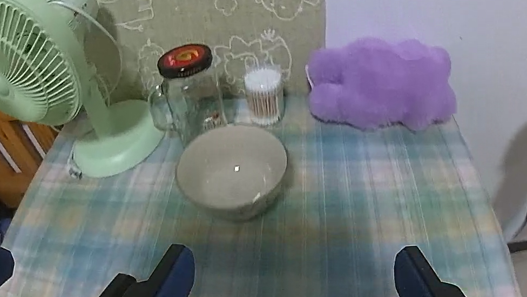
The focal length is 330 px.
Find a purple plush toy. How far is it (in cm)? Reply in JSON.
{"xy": [372, 82], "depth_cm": 44.9}
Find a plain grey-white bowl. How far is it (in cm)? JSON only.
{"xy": [231, 170], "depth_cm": 40.6}
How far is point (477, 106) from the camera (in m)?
0.572
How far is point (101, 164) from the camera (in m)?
0.444
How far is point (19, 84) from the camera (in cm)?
27.1
